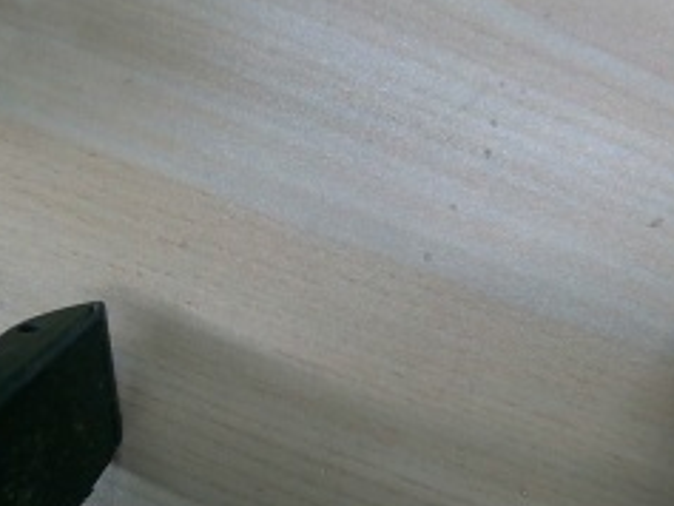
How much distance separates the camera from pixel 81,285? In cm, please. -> Approx. 10.1 cm
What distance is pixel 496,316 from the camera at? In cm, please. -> Approx. 9.7 cm
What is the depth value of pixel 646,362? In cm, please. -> Approx. 9.5 cm
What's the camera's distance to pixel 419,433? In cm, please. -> Approx. 9.5 cm
